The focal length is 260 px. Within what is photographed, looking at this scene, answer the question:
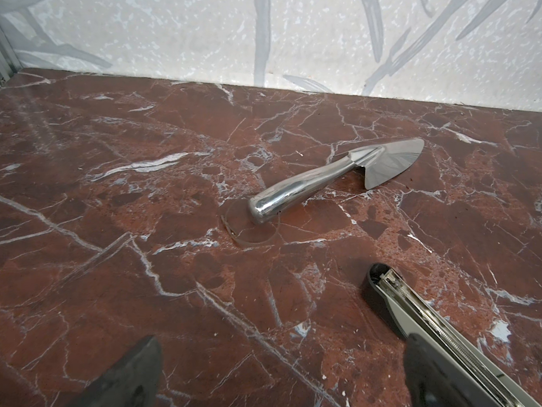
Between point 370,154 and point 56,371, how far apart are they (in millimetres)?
330

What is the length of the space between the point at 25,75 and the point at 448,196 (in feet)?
1.963

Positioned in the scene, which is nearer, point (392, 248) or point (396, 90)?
point (392, 248)

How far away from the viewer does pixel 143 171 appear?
0.958ft

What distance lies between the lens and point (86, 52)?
0.423 metres

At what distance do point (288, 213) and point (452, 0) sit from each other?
0.425 metres

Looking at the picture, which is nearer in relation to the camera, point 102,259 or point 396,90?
point 102,259

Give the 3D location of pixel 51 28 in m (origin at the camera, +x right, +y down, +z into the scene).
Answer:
(-0.325, -0.242, 0.399)

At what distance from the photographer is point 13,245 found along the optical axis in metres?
0.226

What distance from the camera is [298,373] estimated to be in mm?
185

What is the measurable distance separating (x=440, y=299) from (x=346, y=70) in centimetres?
38.4

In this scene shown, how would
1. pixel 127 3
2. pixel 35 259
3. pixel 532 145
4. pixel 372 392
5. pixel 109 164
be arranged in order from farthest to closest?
pixel 532 145 → pixel 127 3 → pixel 109 164 → pixel 35 259 → pixel 372 392

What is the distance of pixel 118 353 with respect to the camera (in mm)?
184

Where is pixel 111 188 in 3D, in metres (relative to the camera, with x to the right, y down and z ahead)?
(-0.162, -0.014, 0.274)

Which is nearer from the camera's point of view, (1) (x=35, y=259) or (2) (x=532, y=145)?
(1) (x=35, y=259)

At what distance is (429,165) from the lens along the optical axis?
13.76 inches

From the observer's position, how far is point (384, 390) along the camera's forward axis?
7.21 inches

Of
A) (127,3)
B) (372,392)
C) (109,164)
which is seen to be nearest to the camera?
(372,392)

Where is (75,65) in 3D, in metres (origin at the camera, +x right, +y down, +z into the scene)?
(-0.316, -0.208, 0.434)

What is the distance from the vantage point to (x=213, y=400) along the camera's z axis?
0.566 ft

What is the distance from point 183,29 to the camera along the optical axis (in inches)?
16.06

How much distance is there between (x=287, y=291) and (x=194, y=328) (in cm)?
7.7

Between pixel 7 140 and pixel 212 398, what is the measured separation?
0.339 metres
